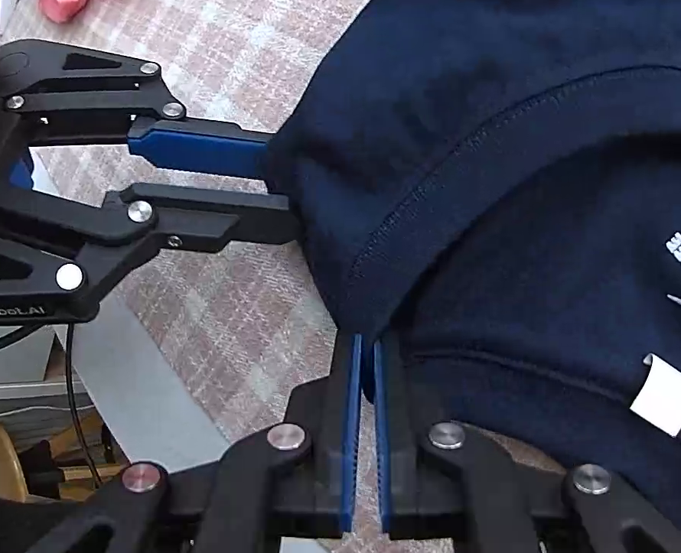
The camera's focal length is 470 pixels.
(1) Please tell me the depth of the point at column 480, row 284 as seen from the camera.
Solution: I'd estimate 12.0 cm.
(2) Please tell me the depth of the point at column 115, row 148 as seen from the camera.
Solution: I'd estimate 27.1 cm.
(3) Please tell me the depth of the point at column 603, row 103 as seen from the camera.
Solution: I'd estimate 9.8 cm.
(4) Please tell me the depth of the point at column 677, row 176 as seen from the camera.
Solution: I'd estimate 9.5 cm.
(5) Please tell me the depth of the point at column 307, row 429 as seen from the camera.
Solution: I'd estimate 8.2 cm.
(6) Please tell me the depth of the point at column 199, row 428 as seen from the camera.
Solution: I'd estimate 21.8 cm.
